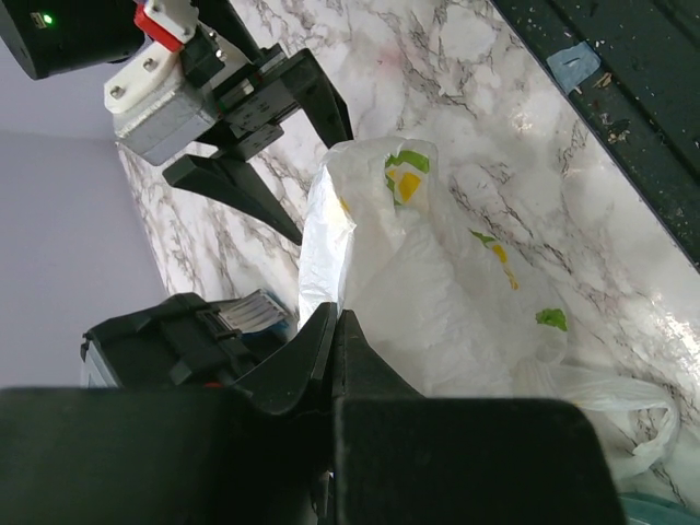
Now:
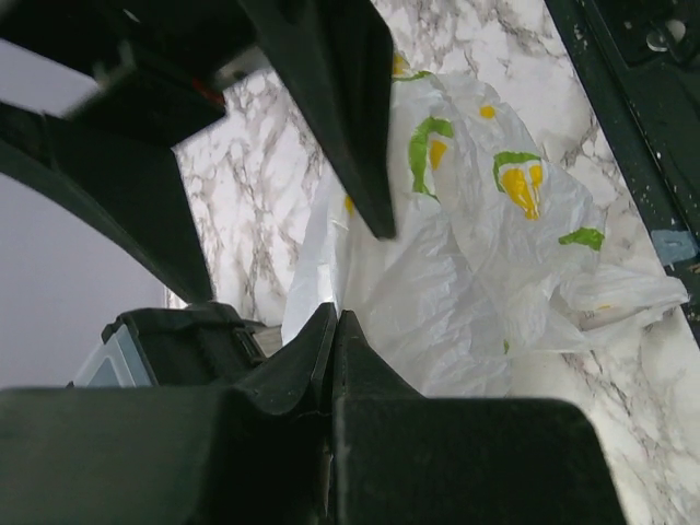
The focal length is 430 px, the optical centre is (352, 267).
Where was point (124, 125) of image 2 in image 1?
out of view
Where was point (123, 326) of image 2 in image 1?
[90, 342]
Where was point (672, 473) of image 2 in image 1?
[625, 320]
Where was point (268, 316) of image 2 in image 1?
[244, 290]
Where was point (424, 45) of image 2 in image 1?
out of view
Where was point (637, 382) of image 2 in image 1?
[568, 234]
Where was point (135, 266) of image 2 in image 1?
[133, 284]
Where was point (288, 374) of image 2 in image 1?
on the gripper
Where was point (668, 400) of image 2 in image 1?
[604, 243]
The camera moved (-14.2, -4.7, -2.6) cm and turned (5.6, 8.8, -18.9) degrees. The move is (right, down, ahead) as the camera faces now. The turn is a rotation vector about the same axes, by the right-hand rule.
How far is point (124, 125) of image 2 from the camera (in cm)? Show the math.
Match in image 1: out of view, so can't triangulate
Estimated depth: about 17.8 cm
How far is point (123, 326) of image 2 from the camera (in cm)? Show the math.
Match in image 1: (90, 342)
Lens distortion: small
Corrected for the turn = (90, 342) rotated by (-5.6, -8.8, 18.9) degrees = (-34, 284)
Shift in x = -34 - 123 = -157 px
Pixels from centre = -34 - 352 = -386 px
Depth = (focal length * move right - pixels from centre * move ahead) / shift = (430 * (-14.2) - (-386) * (-2.6)) / (-157) = (-6106 - 1003.6) / (-157) = -7109.6 / (-157) = 45.3 cm
